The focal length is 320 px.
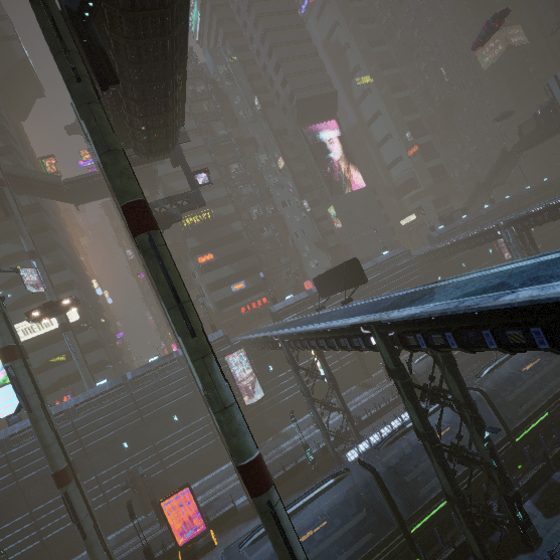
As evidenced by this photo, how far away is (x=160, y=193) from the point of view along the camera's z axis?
170ft

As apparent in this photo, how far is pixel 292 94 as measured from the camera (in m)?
59.2

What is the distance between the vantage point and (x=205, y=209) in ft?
167

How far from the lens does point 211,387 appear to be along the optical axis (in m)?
9.96

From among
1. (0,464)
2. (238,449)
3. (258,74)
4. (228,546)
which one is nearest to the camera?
(238,449)

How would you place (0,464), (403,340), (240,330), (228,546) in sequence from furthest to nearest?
(240,330)
(0,464)
(228,546)
(403,340)

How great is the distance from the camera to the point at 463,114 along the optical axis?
8245cm

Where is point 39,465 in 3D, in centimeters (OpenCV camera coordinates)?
(-2345, 1819, 3002)

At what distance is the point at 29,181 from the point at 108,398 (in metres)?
28.5

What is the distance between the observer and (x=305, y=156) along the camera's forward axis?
62.0 meters

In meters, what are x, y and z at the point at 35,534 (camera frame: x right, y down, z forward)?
(-23.17, 24.14, 28.83)

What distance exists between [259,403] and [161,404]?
11.2 metres

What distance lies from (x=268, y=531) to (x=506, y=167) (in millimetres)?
71192

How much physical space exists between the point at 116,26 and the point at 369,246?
52077 millimetres

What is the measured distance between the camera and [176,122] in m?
22.1

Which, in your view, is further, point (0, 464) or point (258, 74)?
point (258, 74)

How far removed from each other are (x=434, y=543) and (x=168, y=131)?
28684mm

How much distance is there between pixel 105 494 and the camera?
31.2m

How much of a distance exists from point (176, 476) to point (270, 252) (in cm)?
3660

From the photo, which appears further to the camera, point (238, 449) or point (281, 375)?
point (281, 375)

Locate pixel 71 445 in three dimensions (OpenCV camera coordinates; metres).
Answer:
(-20.97, 16.75, 31.16)

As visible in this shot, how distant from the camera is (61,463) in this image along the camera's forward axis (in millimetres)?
20628

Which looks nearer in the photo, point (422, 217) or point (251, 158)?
point (251, 158)
